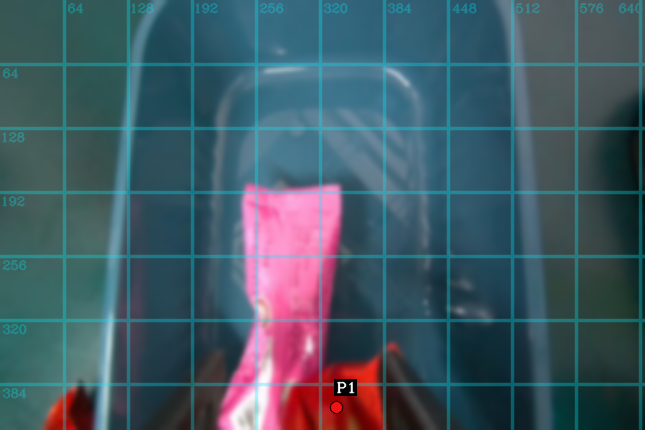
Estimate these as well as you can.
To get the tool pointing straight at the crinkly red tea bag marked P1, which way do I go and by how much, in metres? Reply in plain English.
You point straight at the crinkly red tea bag marked P1 after moving 0.015 metres right and 0.020 metres down.
